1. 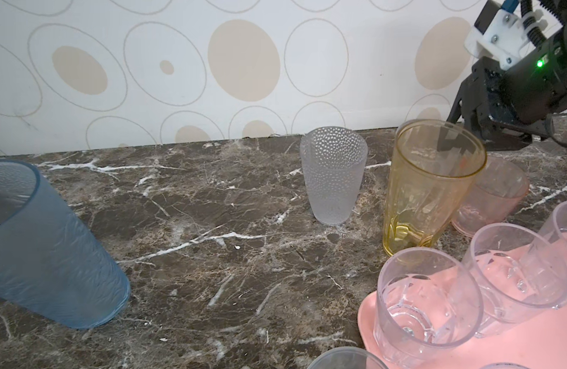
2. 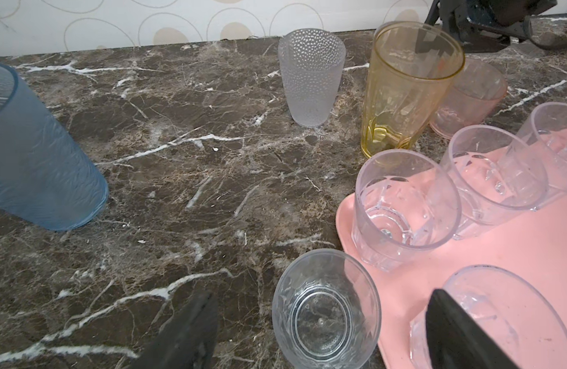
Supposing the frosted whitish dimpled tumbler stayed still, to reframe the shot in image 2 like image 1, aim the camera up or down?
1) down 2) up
2
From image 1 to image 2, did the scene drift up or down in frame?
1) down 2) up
2
